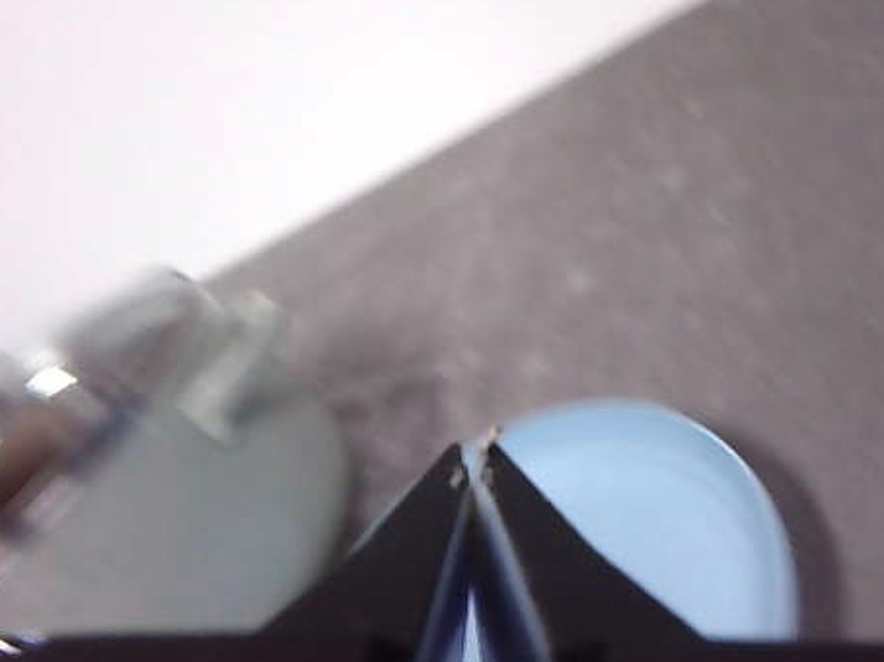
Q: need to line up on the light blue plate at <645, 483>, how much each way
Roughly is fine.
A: right by 7 cm, down by 12 cm
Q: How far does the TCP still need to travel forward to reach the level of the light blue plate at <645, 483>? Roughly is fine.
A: about 18 cm
